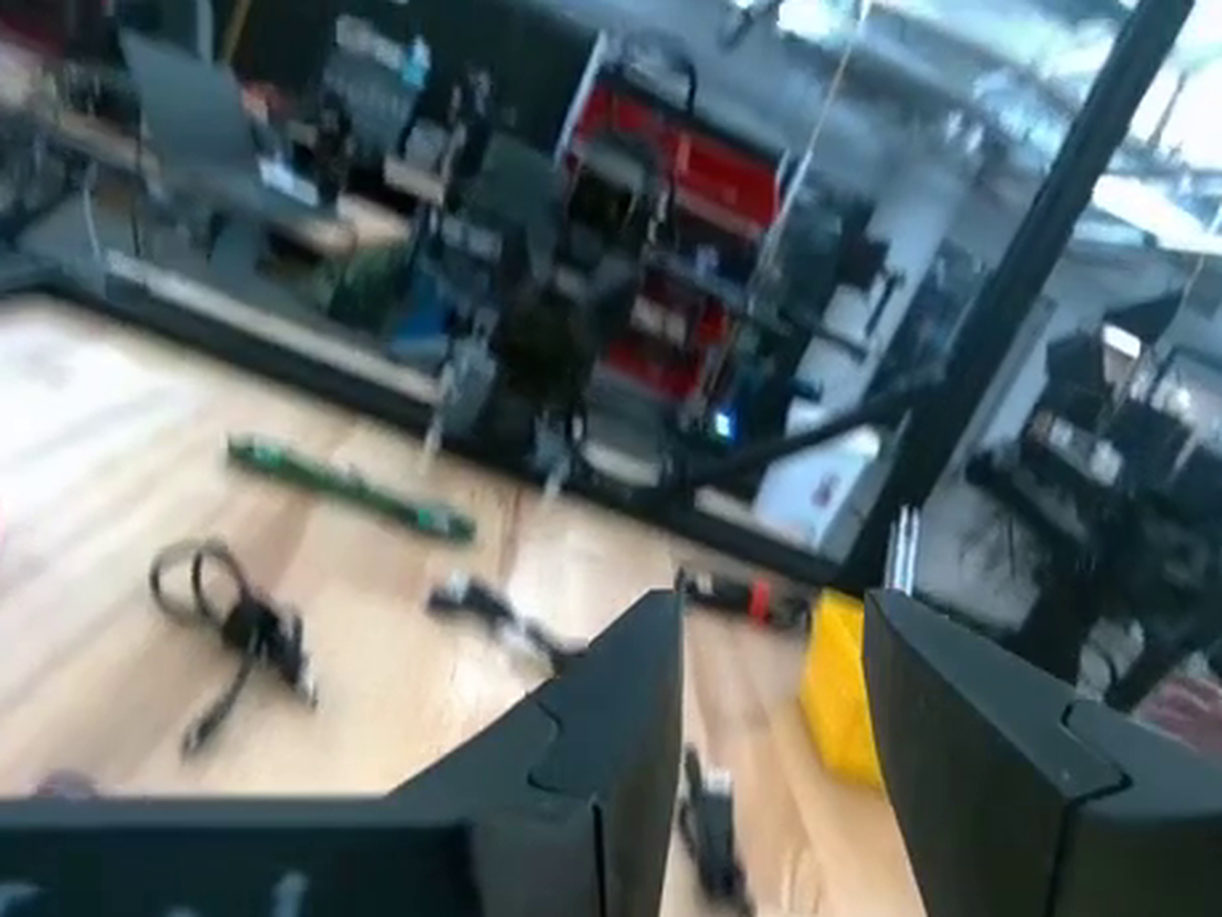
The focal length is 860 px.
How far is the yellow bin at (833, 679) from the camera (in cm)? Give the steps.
Physical size ≈ 12.1 cm
Edges: (825, 592), (845, 776)
Apparent size = sqrt((845 - 825)^2 + (776 - 592)^2) = 185 px
Depth = focal length * physical size / apparent size = 860 * 12.1 / 185 = 56.2 cm
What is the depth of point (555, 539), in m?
0.67
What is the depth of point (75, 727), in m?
0.31
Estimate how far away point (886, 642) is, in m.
0.09
